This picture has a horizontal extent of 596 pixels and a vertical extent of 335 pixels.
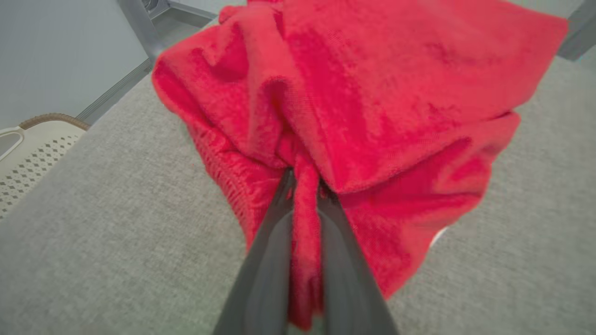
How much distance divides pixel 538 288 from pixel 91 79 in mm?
739

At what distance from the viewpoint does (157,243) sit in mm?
103

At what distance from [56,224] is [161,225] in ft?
0.19

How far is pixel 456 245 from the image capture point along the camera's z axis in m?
0.10

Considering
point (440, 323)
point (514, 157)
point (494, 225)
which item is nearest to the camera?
point (440, 323)

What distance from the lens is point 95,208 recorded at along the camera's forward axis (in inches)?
4.46

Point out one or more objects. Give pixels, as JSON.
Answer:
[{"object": "perforated cream basket", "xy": [28, 144]}]

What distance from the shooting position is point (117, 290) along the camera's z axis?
3.67 inches

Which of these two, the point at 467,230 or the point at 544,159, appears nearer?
the point at 467,230

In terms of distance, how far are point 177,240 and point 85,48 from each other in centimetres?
59.6

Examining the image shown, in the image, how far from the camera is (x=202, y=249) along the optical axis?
10.2 cm

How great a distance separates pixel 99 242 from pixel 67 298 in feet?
0.08

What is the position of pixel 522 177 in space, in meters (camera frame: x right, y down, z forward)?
(0.126, 0.011, 0.122)

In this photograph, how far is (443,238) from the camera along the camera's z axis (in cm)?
10.4

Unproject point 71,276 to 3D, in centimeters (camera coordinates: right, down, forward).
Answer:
(-10.3, 5.3, 9.6)

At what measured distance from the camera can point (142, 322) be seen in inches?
3.44

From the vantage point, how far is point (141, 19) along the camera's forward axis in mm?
504

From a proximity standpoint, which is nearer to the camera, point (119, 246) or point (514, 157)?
point (119, 246)
